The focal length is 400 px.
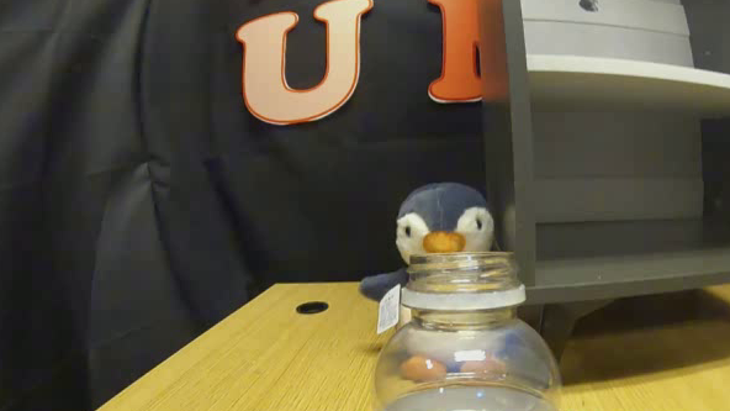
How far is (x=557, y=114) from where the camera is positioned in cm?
48.6

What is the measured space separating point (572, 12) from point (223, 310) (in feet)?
3.335

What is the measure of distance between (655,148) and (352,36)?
2.034ft

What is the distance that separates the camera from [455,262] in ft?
0.366

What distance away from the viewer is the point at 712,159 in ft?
1.339

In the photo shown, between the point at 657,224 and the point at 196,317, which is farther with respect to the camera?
the point at 196,317

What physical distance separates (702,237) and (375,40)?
70.2 cm

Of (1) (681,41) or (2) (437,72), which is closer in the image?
(1) (681,41)

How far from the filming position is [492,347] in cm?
10.1

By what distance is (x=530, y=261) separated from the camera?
28.8 cm

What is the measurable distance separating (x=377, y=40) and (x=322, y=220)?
434 mm

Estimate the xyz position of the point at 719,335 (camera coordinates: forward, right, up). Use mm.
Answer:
(311, 426, -175)

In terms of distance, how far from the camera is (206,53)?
88.1 centimetres

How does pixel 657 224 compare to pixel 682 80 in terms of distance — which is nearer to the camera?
pixel 682 80

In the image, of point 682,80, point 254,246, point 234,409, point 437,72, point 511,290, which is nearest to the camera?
point 511,290

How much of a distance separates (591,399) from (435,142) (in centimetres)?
56.8

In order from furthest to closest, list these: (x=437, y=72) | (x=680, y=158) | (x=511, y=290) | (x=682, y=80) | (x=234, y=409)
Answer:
(x=437, y=72)
(x=680, y=158)
(x=234, y=409)
(x=682, y=80)
(x=511, y=290)

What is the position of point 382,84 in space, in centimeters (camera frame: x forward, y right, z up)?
(75.0, 2.5, 27.1)

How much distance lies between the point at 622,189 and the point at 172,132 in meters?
0.945

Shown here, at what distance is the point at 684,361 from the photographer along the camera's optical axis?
0.290 meters

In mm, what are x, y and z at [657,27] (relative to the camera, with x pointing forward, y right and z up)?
(457, 449, 360)

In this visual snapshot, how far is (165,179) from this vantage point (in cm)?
85.9

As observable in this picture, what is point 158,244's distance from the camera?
0.828 meters
